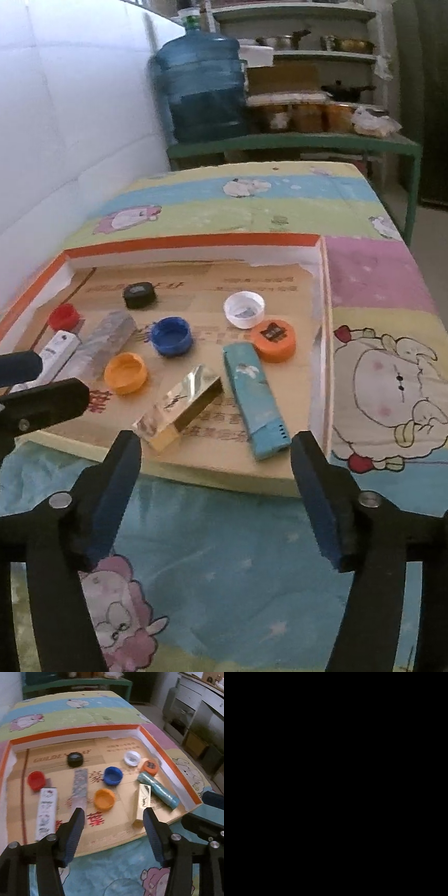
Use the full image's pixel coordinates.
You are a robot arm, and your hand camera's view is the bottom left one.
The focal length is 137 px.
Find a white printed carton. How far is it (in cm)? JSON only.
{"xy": [46, 814], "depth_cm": 15.4}
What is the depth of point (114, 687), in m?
1.900
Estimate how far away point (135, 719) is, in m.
0.405
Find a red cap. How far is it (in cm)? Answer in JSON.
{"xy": [35, 780], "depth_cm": 18.1}
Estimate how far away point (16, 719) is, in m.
0.334
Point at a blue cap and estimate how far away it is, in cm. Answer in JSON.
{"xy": [113, 775], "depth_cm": 21.9}
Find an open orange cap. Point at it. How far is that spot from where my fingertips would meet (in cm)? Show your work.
Where the fingertips would meet: at (114, 810), depth ≈ 13.1 cm
Open orange cap: at (104, 799), depth ≈ 19.0 cm
Ahead = object depth - fingertip depth = 19.0 - 13.1 = 5.9 cm
Right of the fingertips ≈ -1.4 cm
Down from the fingertips ≈ 0.0 cm
Distance = sqrt(ahead^2 + right^2 + down^2) = sqrt(5.9^2 + (-1.4)^2 + 0.0^2) = 6.1 cm
